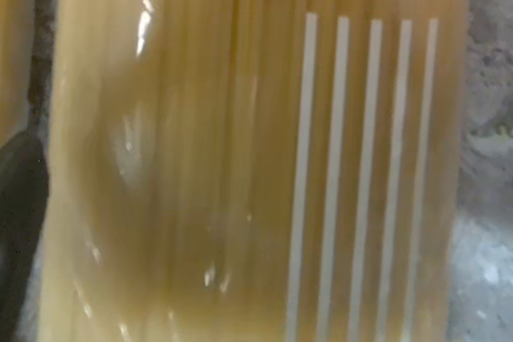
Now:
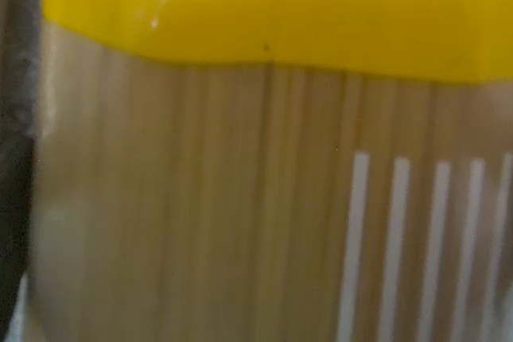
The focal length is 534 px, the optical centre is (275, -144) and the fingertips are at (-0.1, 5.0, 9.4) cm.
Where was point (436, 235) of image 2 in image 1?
[373, 79]
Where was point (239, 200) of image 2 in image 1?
[217, 50]
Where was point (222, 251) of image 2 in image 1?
[204, 92]
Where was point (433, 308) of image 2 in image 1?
[373, 139]
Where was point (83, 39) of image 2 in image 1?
out of view
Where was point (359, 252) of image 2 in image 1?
[311, 93]
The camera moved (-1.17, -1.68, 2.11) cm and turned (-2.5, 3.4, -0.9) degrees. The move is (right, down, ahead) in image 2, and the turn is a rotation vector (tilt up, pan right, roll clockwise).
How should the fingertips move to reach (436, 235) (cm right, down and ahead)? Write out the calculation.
In image 1: (373, 79)
Lens distortion: small
Corrected for the turn = (373, 79) rotated by (2.5, -3.4, 0.9) degrees = (336, 52)
Shift in y = 52 - 235 = -183 px
Pixels from centre = 52 - (-144) = 196 px
Depth = (focal length * move down - pixels from centre * move ahead) / shift = (534 * (-1.68) - 196 * 2.11) / (-183) = (-897.12 - 413.56) / (-183) = -1310.68 / (-183) = 7.2 cm
Right of the camera ≈ 2.2 cm
Down from the camera ≈ 4.8 cm
Offset = (right, down, depth) - fingertips = (2.2, 4.8, 7.2) - (-0.1, 5.0, 9.4) = (2.3, -0.2, -2.2) cm
Between the fingers? maybe
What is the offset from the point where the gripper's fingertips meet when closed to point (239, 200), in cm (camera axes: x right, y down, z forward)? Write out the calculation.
In image 1: (217, 50)
Lens distortion: small
Corrected for the turn = (217, 50) rotated by (2.5, -3.4, 0.9) degrees = (183, 24)
Shift in y = 24 - 200 = -176 px
Pixels from centre = 24 - (-144) = 168 px
Depth = (focal length * move down - pixels from centre * move ahead) / shift = (534 * (-1.68) - 168 * 2.11) / (-176) = (-897.12 - 354.48) / (-176) = -1251.6 / (-176) = 7.1 cm
Right of the camera ≈ -0.5 cm
Down from the camera ≈ 4.3 cm
Offset = (right, down, depth) - fingertips = (-0.5, 4.3, 7.1) - (-0.1, 5.0, 9.4) = (-0.4, -0.7, -2.3) cm
Between the fingers? maybe
